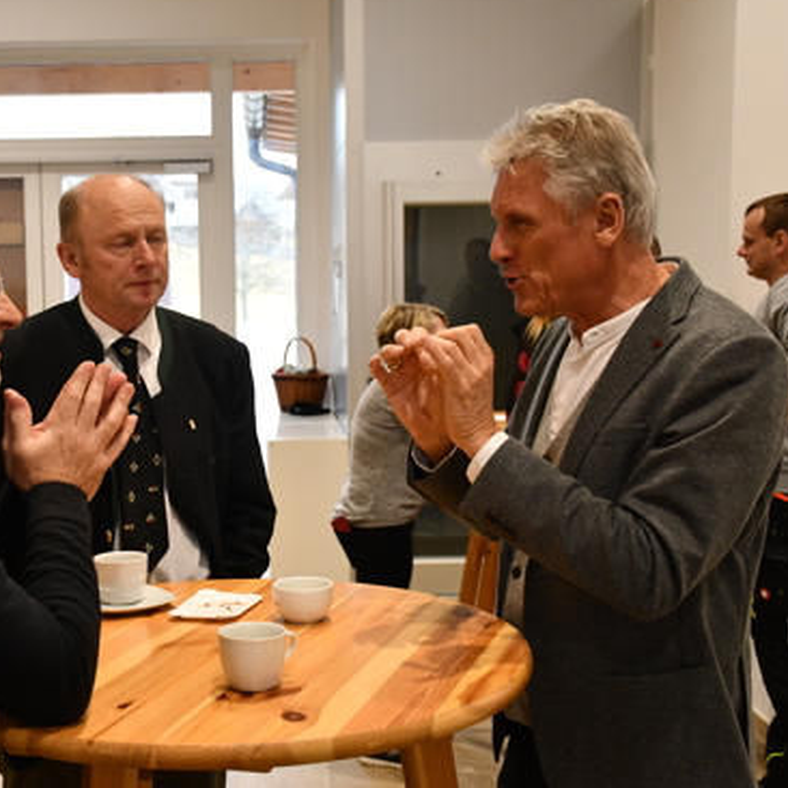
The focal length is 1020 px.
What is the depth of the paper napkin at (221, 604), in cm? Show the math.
Opposite edges: (169, 614), (262, 597)
Physical size: about 15.8 cm
Apparent size = sqrt((262 - 169)^2 + (614 - 597)^2) = 95 px
Depth = focal length * physical size / apparent size = 1020 * 15.8 / 95 = 169.6 cm
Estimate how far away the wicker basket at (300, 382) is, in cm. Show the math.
Opposite edges: (299, 335), (299, 414)
Physical size: about 40.5 cm
Apparent size = 414 - 335 = 79 px
Depth = focal length * physical size / apparent size = 1020 * 40.5 / 79 = 522.9 cm
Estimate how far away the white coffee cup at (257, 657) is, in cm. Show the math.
Opposite edges: (218, 642), (296, 642)
Physical size: about 9.9 cm
Apparent size = 296 - 218 = 78 px
Depth = focal length * physical size / apparent size = 1020 * 9.9 / 78 = 129.5 cm
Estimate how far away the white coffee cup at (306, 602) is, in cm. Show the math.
Opposite edges: (272, 598), (332, 598)
Physical size: about 9.4 cm
Apparent size = 332 - 272 = 60 px
Depth = focal length * physical size / apparent size = 1020 * 9.4 / 60 = 159.8 cm
